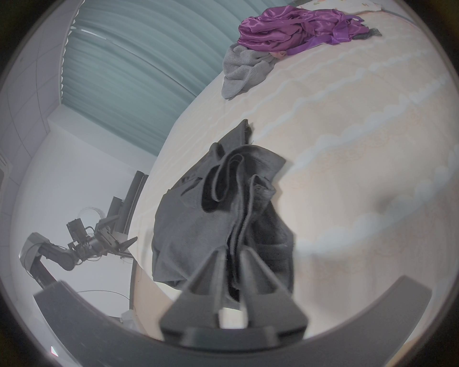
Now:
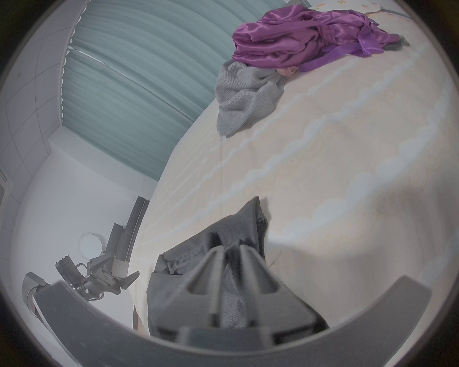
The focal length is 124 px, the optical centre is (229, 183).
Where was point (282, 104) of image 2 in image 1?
[269, 76]
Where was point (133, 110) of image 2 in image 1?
[136, 84]
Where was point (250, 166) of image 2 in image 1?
[244, 110]
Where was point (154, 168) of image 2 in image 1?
[153, 143]
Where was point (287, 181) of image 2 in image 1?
[264, 111]
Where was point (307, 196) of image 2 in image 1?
[273, 114]
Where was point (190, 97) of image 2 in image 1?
[194, 73]
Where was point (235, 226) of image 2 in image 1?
[233, 132]
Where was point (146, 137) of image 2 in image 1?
[147, 111]
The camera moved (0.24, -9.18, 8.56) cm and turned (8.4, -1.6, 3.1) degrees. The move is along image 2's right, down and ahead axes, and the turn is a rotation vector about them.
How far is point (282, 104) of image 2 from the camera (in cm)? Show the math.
Match in image 1: (269, 76)
Lens distortion: too large to triangulate
Estimated depth ≈ 16.9 cm
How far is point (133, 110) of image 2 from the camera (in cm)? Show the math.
Match in image 1: (136, 84)
Lens distortion: too large to triangulate
Estimated depth ≈ 123.4 cm
